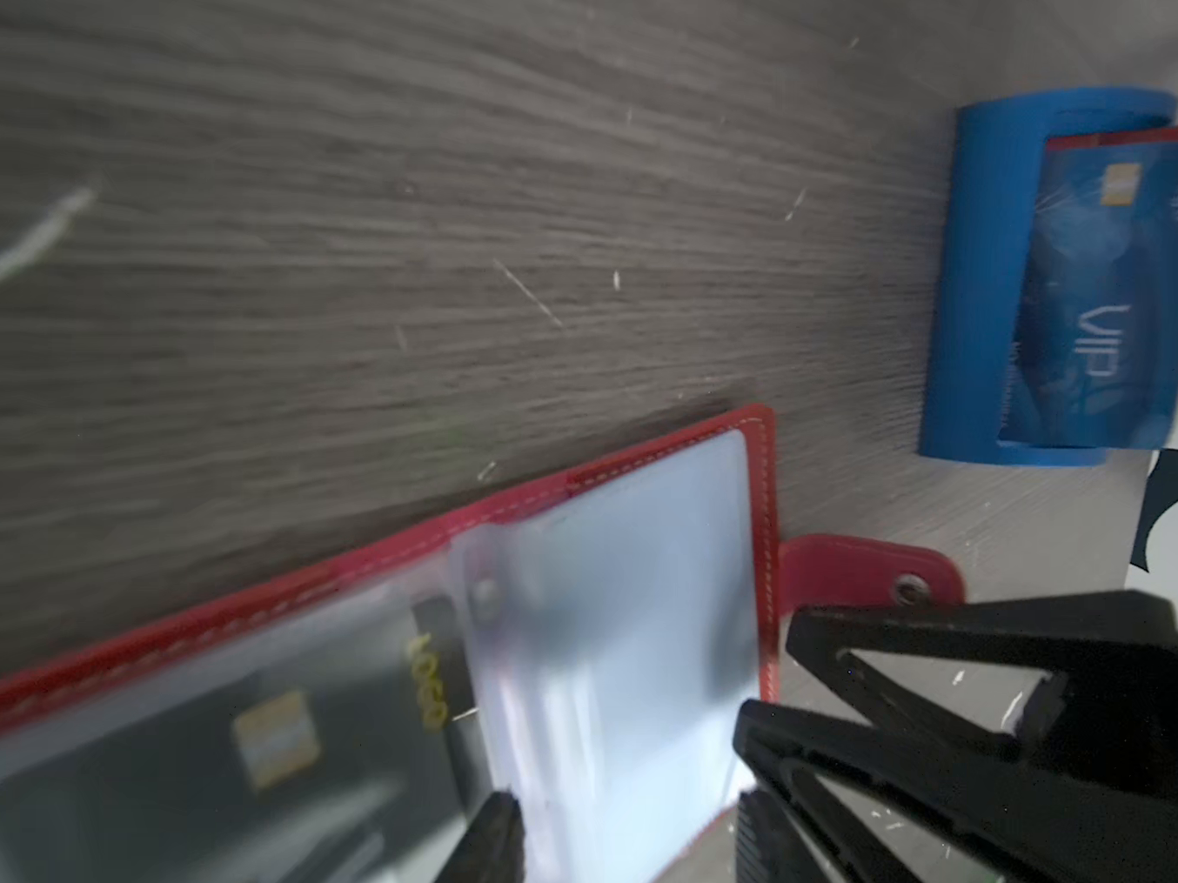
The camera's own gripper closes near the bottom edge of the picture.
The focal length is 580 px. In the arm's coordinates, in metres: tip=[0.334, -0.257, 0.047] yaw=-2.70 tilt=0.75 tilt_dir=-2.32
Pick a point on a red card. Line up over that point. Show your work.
Red card: at (1142, 134)
Where the gripper would land: (547, 778)
Error right in the picture ≈ 0.183 m
Error up in the picture ≈ 0.130 m
Picture right, in the arm's axes = (cos(yaw), sin(yaw)) = (cos(-2.70), sin(-2.70)) = (-0.904, -0.427)
Picture up, in the arm's axes = (-sin(yaw), cos(yaw)) = (0.427, -0.904)
Move = error right × picture right + error up × picture up = 0.183 × (-0.904, -0.427) + 0.130 × (0.427, -0.904) = (-0.110, -0.196) m
Target = tip + move = (0.334, -0.257) + (-0.110, -0.196) = (0.224, -0.453) m
Length of the move = √((-0.110)² + (-0.196)²) = 0.225 m
Lined up already (within 0.02 m)? 0.225 ≥ 0.02, so no
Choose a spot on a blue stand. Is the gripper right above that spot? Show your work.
Blue stand: at (981, 270)
Where the gripper would land: (547, 778)
Error right in the picture ≈ 0.160 m
Error up in the picture ≈ 0.097 m
Picture right, in the arm's axes = (cos(yaw), sin(yaw)) = (cos(-2.70), sin(-2.70)) = (-0.904, -0.427)
Picture up, in the arm's axes = (-sin(yaw), cos(yaw)) = (0.427, -0.904)
Move = error right × picture right + error up × picture up = 0.160 × (-0.904, -0.427) + 0.097 × (0.427, -0.904) = (-0.103, -0.156) m
Target = tip + move = (0.334, -0.257) + (-0.103, -0.156) = (0.231, -0.413) m
Length of the move = √((-0.103)² + (-0.156)²) = 0.187 m
Lined up (within 0.02 m)? 0.187 ≥ 0.02, so no
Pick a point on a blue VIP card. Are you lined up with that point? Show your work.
Blue VIP card: at (1099, 297)
Where the gripper would land: (547, 778)
Error right in the picture ≈ 0.181 m
Error up in the picture ≈ 0.088 m
Picture right, in the arm's axes = (cos(yaw), sin(yaw)) = (cos(-2.70), sin(-2.70)) = (-0.904, -0.427)
Picture up, in the arm's axes = (-sin(yaw), cos(yaw)) = (0.427, -0.904)
Move = error right × picture right + error up × picture up = 0.181 × (-0.904, -0.427) + 0.088 × (0.427, -0.904) = (-0.126, -0.157) m
Target = tip + move = (0.334, -0.257) + (-0.126, -0.157) = (0.208, -0.414) m
Length of the move = √((-0.126)² + (-0.157)²) = 0.201 m
Lined up (within 0.02 m)? 0.201 ≥ 0.02, so no
